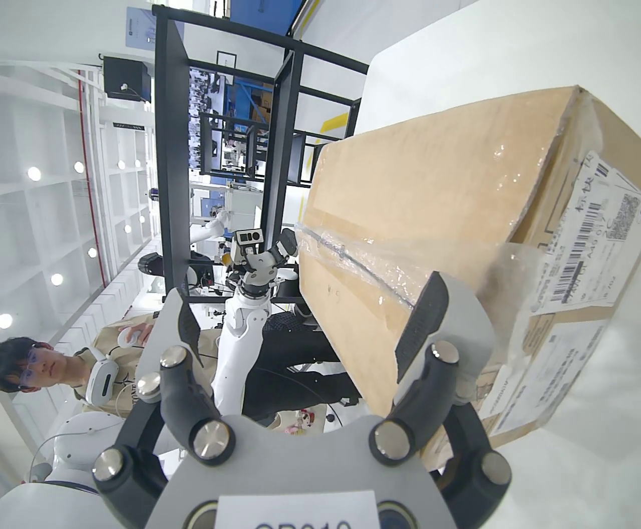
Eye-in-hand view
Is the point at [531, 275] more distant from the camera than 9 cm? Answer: Yes
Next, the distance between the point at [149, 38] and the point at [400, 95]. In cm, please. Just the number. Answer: 404.6
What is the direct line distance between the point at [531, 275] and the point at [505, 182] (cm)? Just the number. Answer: 4.8
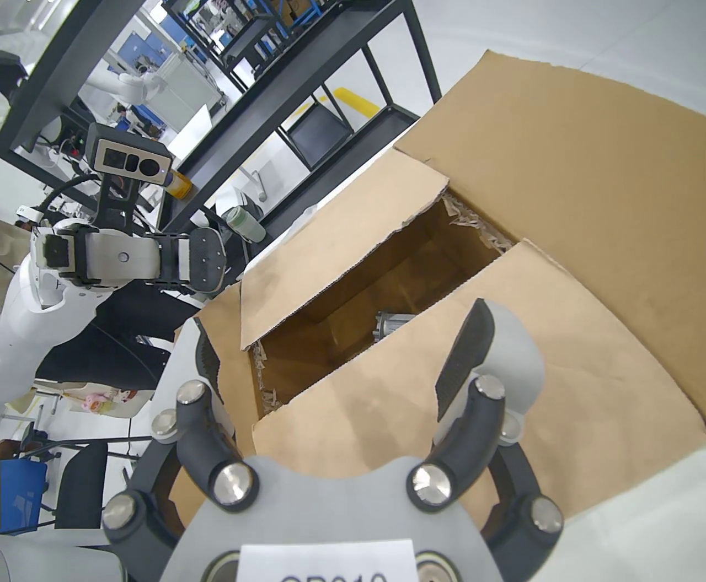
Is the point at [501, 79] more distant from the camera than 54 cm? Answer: No
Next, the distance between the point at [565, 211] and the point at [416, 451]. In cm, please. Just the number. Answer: 17.1
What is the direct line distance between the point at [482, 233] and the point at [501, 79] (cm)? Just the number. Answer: 15.3
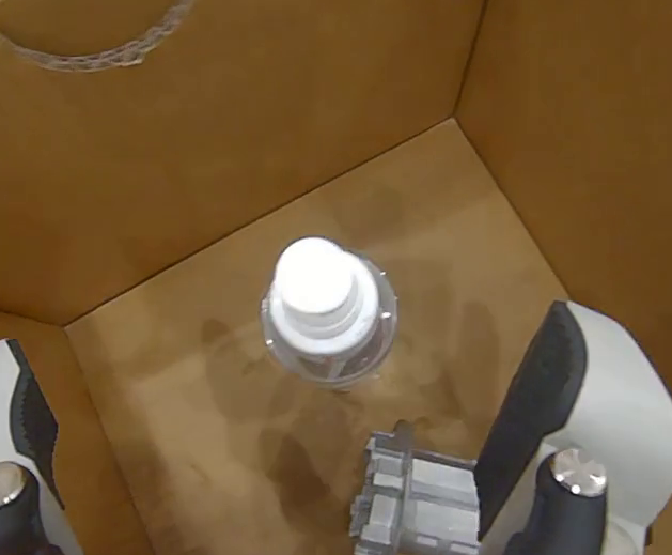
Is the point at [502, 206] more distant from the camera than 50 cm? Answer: No
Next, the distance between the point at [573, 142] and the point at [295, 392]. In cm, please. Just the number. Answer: 15.0
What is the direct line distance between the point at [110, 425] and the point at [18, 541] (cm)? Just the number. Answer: 18.2
